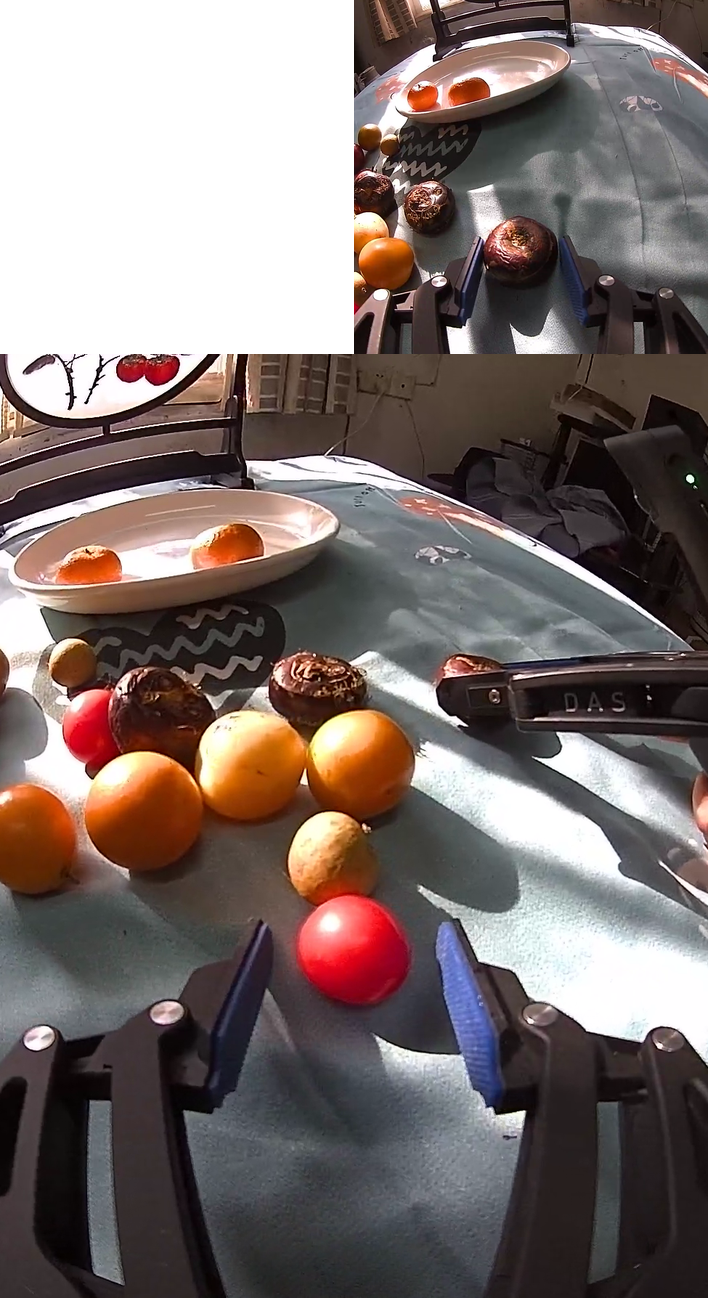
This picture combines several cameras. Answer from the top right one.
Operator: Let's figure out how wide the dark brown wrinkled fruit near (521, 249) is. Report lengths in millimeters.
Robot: Something like 41 millimeters.
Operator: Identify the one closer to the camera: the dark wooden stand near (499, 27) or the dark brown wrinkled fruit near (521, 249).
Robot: Should be the dark brown wrinkled fruit.
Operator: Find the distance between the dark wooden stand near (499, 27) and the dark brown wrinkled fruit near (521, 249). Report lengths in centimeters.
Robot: About 54.6 centimeters, straight-line.
